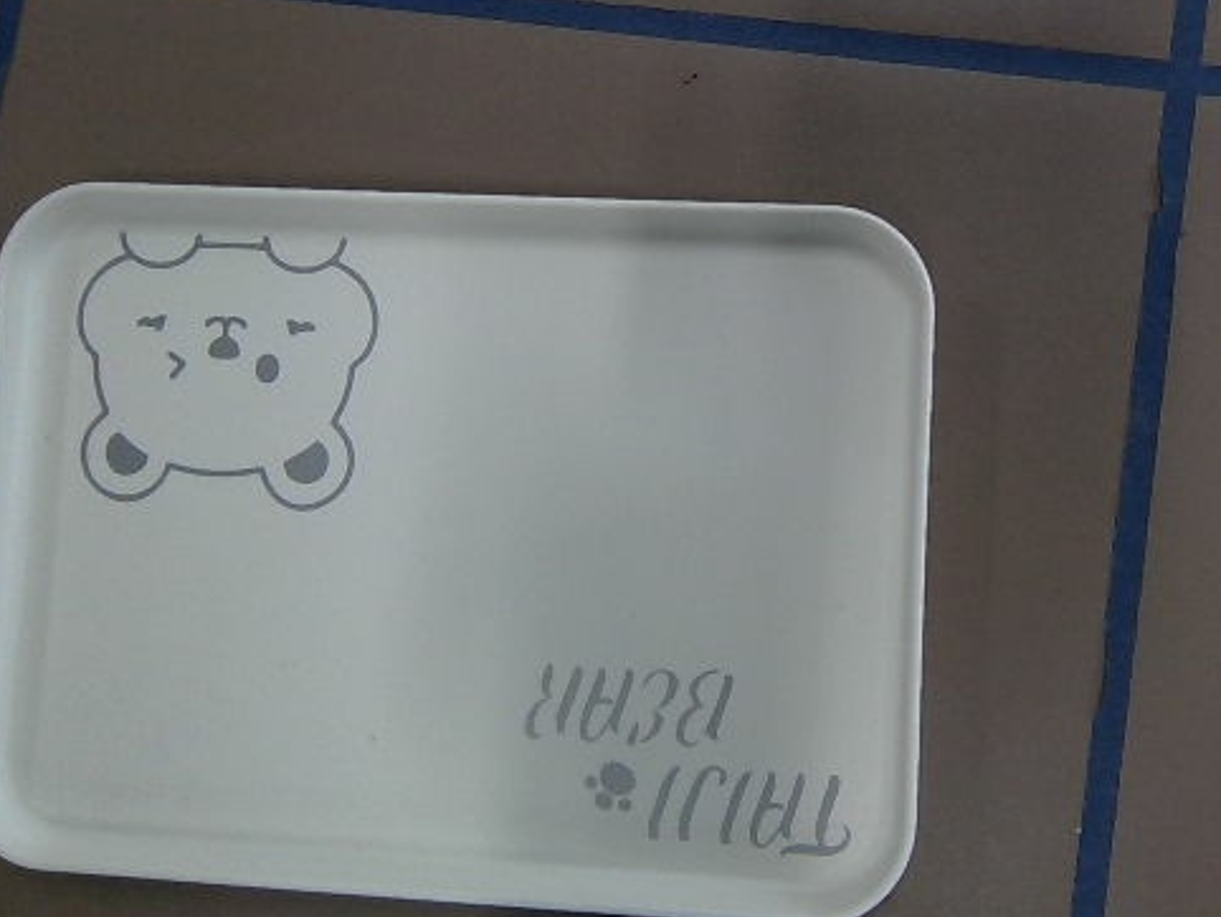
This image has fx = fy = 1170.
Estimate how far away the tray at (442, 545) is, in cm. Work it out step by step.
Real span ≈ 22.5 cm
Edge pixels: (434, 898), (459, 196)
Span in the image = √((459 - 434)² + (898 - 196)²) = 702 px
Depth = focal length · real span / span in the image = 1170 · 22.5 / 702 = 37.5 cm
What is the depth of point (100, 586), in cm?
38.8
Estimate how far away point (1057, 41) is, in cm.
38.6
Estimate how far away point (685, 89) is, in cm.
39.2
